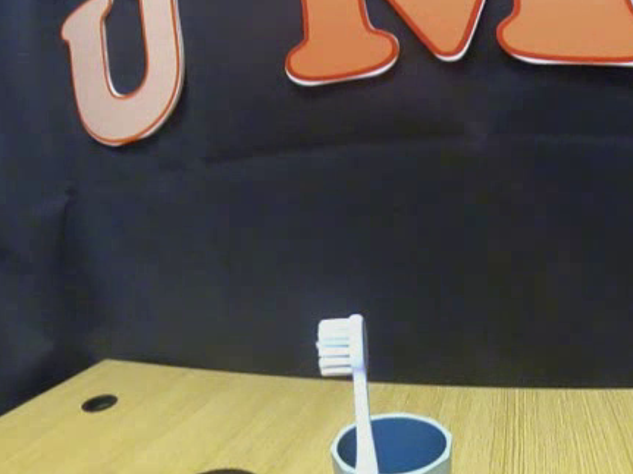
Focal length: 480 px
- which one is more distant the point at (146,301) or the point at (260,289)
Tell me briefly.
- The point at (146,301) sits farther back.
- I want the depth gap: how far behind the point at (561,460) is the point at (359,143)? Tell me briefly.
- 127 millimetres, approximately.
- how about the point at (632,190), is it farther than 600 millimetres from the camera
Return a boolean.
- false
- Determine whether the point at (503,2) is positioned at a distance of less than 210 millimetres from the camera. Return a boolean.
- false
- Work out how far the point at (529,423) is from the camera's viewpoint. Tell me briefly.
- The point at (529,423) sits about 405 millimetres away.
